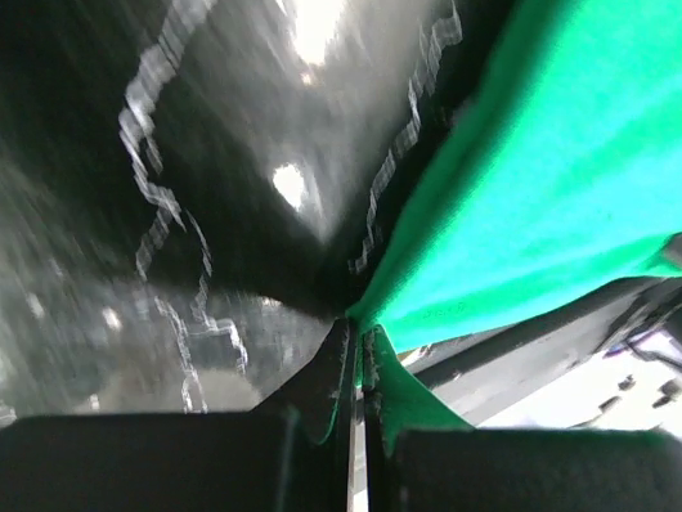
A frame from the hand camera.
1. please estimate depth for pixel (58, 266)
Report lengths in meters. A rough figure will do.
Looks like 0.09 m.
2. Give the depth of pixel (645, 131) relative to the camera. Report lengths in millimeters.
Approximately 150 mm.
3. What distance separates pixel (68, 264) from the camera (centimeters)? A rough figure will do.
Approximately 9 cm.
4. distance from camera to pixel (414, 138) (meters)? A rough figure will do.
Somewhere near 0.11 m.
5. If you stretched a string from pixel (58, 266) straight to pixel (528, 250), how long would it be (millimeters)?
Approximately 136 mm.
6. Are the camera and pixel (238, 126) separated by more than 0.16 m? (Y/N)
N
